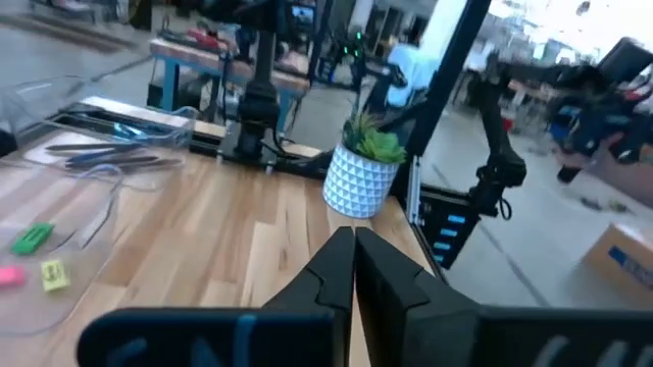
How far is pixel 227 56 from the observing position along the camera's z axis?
1641 mm

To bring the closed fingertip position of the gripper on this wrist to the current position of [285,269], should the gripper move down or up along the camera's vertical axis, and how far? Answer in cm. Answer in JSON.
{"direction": "down", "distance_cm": 10.4}

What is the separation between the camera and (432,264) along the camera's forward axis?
601 millimetres

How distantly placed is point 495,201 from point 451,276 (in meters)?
1.452

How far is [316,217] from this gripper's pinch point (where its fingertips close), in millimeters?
523

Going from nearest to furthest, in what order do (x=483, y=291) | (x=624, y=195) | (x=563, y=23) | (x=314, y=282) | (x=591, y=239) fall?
(x=314, y=282)
(x=483, y=291)
(x=591, y=239)
(x=563, y=23)
(x=624, y=195)

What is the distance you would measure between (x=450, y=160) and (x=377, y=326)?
362.5cm

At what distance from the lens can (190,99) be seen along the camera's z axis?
2.242m

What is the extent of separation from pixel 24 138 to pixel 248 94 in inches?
15.37

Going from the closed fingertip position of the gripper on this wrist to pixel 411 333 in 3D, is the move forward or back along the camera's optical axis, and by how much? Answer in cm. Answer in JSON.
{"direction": "back", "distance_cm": 5.1}

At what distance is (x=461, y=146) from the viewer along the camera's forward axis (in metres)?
4.009

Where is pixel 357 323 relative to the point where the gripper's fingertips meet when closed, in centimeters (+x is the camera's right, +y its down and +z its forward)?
(2.8, 16.4, 32.8)

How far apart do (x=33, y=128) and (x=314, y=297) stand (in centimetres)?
75.0

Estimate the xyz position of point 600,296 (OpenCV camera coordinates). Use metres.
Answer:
(2.028, 0.821, 2.440)

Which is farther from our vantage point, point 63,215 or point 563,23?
point 563,23

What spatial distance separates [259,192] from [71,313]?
14.15 inches

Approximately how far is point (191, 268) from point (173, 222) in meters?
0.102

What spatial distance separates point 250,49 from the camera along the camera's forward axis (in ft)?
5.700

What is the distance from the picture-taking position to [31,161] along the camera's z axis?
1.749 ft

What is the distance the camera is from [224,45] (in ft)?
5.835

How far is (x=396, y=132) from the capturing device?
723mm

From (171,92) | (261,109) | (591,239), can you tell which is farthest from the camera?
(591,239)

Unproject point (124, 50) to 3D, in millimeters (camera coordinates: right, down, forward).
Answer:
(-2535, -1691, 4065)

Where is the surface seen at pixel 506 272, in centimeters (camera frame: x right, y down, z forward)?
(127.7, 62.2, 235.9)

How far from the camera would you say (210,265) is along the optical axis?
1.488 feet

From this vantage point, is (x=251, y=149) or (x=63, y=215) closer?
(x=63, y=215)

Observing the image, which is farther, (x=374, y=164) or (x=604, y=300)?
(x=604, y=300)
